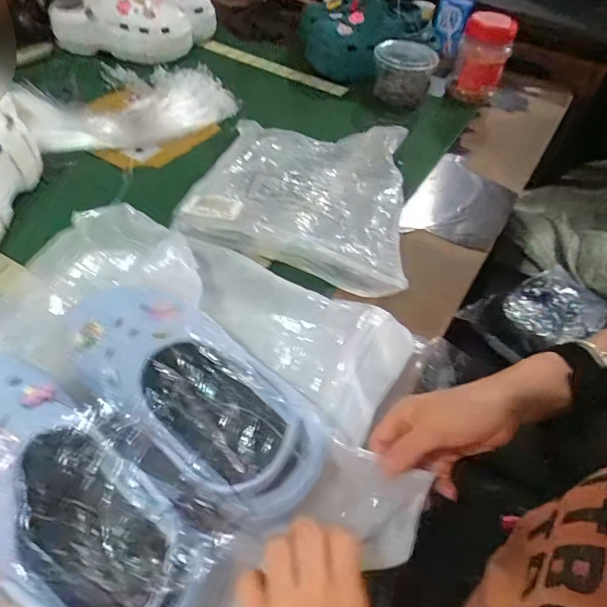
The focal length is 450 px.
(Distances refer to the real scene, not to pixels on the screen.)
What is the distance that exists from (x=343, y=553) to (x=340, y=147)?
0.576 m

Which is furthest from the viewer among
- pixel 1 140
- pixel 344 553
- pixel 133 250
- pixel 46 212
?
pixel 46 212

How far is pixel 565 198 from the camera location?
1346 millimetres

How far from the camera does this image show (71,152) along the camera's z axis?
0.644m

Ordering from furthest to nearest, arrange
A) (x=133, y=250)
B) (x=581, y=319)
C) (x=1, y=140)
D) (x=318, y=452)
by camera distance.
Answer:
(x=581, y=319) → (x=1, y=140) → (x=133, y=250) → (x=318, y=452)

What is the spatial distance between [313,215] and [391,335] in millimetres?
186

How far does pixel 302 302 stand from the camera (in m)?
0.429

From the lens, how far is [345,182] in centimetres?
61.9

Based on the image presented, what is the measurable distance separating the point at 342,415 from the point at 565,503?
0.582 ft

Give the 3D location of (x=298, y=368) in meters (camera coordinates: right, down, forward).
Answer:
(-0.004, 0.058, 0.402)

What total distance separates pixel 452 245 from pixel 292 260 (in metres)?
0.238

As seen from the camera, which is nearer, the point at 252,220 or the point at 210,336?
the point at 210,336

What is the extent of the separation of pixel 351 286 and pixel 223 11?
965 mm

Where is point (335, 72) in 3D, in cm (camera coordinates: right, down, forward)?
(6.9, -49.2, 95.2)

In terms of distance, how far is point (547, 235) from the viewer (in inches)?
40.68

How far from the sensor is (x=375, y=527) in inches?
12.99

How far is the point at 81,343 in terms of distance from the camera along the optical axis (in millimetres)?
360

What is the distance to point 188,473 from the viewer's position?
0.290m

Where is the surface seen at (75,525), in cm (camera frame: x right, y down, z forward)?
(-13.3, 13.0, 26.1)

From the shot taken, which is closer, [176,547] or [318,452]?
[176,547]

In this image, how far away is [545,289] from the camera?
2.826ft

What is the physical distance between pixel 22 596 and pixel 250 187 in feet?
1.407
